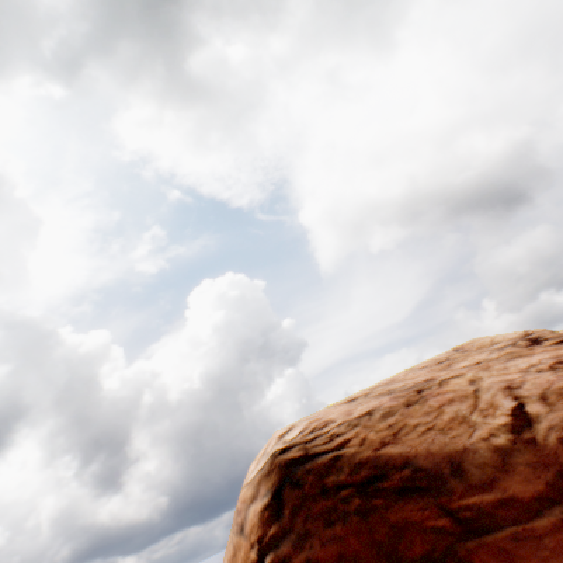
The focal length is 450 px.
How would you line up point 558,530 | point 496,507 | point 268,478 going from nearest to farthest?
point 558,530, point 496,507, point 268,478

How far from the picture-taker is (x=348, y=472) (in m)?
6.87

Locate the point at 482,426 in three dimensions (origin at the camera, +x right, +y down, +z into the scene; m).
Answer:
(3.16, 2.24, 7.30)

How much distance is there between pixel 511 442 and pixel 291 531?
336cm

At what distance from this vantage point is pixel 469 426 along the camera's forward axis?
736 centimetres

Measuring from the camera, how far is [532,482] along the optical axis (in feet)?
20.3

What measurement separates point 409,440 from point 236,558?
3.10 metres

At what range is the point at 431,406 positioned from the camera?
826 centimetres

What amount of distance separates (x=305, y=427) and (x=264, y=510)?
75.7 inches

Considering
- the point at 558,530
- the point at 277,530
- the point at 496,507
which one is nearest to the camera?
the point at 558,530

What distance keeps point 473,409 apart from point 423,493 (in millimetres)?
2158

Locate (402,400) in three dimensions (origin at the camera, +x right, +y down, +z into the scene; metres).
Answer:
(2.28, 2.20, 8.69)

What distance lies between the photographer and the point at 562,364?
9056mm

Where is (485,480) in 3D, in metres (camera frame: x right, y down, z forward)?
(2.74, 2.64, 6.34)

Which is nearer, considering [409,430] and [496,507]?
[496,507]

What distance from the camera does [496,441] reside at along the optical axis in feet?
22.3

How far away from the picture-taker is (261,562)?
6627 mm

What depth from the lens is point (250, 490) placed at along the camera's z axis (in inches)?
292

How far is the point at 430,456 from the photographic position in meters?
6.81

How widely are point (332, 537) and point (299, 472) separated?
0.96 meters

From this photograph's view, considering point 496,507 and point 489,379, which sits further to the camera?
point 489,379

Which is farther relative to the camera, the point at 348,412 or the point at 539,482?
the point at 348,412

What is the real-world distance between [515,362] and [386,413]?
3.62 metres
